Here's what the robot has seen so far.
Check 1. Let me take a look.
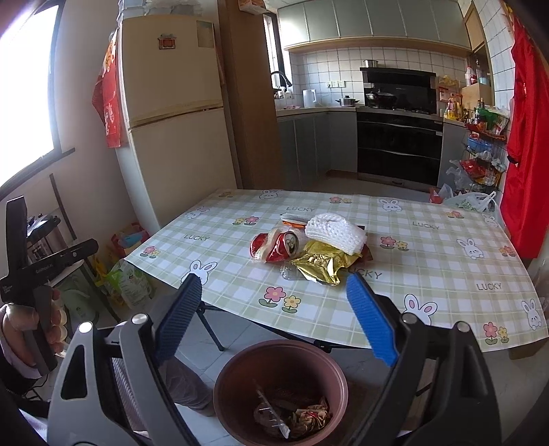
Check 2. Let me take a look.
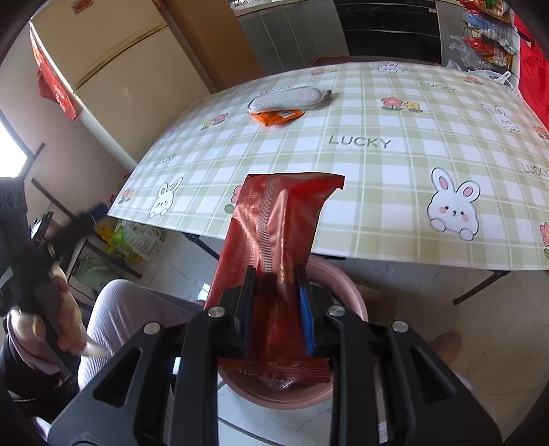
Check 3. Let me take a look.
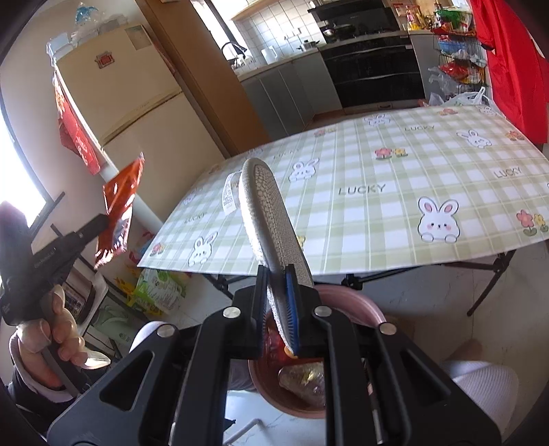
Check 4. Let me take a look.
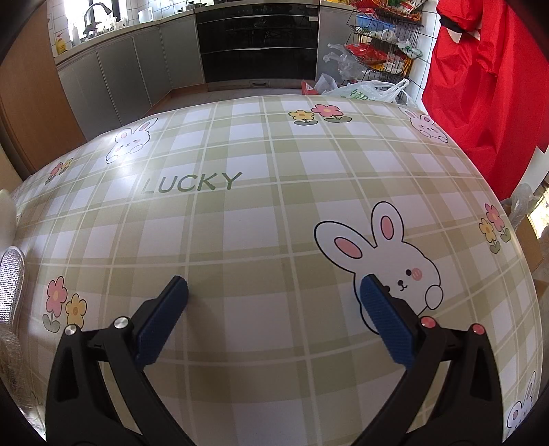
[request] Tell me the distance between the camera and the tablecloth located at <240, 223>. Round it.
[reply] ~14 centimetres.
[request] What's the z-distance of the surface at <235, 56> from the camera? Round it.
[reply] ~125 centimetres.
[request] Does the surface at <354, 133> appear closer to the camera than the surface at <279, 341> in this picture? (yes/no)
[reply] No.
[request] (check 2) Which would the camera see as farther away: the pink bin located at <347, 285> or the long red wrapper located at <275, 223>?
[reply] The pink bin.
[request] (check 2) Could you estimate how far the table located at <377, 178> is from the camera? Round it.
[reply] ~23 centimetres.
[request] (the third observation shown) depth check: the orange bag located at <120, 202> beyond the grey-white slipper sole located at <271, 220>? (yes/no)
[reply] Yes.
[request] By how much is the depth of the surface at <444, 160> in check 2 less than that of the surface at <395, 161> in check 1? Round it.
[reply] 163 centimetres.
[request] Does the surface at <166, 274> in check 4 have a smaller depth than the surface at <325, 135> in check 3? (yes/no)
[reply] Yes.
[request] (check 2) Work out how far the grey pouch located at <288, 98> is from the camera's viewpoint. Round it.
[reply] ~37 centimetres.
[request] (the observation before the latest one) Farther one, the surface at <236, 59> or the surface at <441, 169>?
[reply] The surface at <236, 59>.
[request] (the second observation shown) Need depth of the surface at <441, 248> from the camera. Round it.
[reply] ~16 centimetres.
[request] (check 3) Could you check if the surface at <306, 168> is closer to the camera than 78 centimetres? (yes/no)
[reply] Yes.
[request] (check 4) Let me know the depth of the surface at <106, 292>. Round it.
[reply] ~11 centimetres.
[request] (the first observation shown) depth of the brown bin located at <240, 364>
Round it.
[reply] ~38 centimetres.
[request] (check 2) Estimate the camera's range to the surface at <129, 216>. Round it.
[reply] ~41 centimetres.
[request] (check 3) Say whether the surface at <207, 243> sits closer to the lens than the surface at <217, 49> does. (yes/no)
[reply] Yes.
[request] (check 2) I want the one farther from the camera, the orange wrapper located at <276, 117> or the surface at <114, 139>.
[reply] The surface at <114, 139>.
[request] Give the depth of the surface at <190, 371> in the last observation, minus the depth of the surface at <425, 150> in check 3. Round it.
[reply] -28 centimetres.
